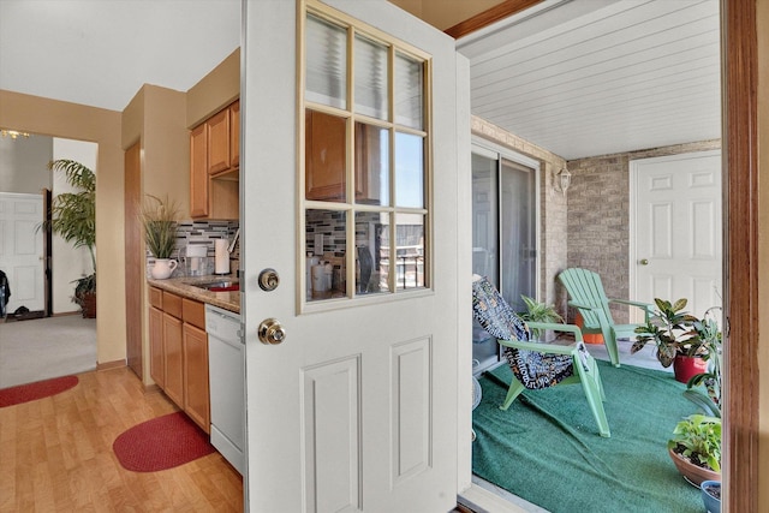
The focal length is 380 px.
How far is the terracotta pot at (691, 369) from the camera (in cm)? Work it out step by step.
Edges: (672, 366), (706, 366)
Physical size ≈ 27.3 cm
Size in pixels = 706 - 672 = 34 px
Depth = focal length × physical size / size in pixels = 380 × 27.3 / 34 = 305.1 cm
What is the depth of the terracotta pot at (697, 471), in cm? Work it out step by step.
Edges: (669, 455), (721, 480)
Physical size ≈ 26.8 cm
Size in pixels = √((721 - 669)² + (480 - 455)²) = 58 px
Depth = focal length × physical size / size in pixels = 380 × 26.8 / 58 = 175.6 cm
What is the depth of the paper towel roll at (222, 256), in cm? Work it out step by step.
Edges: (222, 238), (222, 275)
Physical size ≈ 32.4 cm
Size in pixels = 275 - 238 = 37 px
Depth = focal length × physical size / size in pixels = 380 × 32.4 / 37 = 332.8 cm
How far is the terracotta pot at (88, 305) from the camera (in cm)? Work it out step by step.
Edges: (89, 292), (89, 318)
Physical size ≈ 39.2 cm
Size in pixels = 318 - 292 = 26 px
Depth = focal length × physical size / size in pixels = 380 × 39.2 / 26 = 572.9 cm
